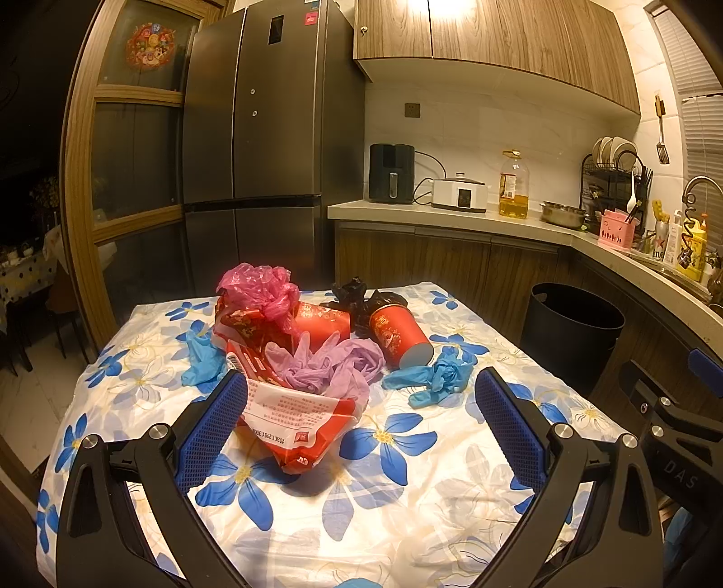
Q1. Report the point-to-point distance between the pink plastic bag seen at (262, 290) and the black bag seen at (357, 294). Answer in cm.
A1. 16.1

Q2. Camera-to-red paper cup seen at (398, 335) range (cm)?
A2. 35.8

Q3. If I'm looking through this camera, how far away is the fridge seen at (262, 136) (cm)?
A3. 87.8

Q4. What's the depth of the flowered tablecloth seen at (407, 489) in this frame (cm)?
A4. 20.9

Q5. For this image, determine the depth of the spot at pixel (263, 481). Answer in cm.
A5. 19.9

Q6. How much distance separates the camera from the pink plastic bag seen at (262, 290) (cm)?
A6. 35.0

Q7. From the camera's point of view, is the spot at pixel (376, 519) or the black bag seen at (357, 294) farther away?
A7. black bag seen at (357, 294)

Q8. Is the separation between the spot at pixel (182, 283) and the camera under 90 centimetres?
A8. No

